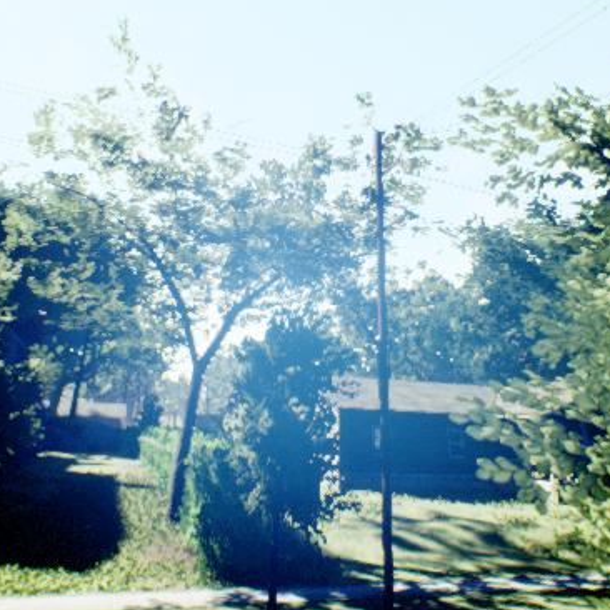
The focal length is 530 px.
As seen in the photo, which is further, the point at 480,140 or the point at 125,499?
the point at 125,499

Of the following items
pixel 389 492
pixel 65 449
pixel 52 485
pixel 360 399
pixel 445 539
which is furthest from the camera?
pixel 65 449

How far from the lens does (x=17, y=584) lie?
13.8 meters

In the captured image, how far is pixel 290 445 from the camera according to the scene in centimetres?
1150

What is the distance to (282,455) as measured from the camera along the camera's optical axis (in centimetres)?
1195

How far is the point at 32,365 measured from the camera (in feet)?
38.7

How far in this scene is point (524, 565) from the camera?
60.8ft

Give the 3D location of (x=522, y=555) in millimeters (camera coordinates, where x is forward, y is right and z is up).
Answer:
(19711, 7228, -8175)

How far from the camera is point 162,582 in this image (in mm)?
14676

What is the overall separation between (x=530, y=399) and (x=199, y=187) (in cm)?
1578

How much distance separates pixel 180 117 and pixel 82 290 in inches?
341

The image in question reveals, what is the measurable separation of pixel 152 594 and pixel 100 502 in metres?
9.36

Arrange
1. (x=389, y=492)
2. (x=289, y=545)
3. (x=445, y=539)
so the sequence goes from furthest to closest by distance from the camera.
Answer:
(x=445, y=539) > (x=289, y=545) > (x=389, y=492)

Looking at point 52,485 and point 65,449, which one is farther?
point 65,449

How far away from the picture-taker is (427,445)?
111 ft

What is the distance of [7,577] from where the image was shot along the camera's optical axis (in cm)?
1404

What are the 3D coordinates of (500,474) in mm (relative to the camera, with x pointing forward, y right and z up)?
(3238, 1094, -919)

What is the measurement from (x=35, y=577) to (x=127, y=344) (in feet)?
26.3

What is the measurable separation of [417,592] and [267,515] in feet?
15.5

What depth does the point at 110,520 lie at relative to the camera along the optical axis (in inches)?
732

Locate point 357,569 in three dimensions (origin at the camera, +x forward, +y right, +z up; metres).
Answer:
(16.98, 1.46, -7.49)

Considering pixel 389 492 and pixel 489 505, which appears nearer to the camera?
pixel 389 492

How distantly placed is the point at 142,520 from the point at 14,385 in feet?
32.0
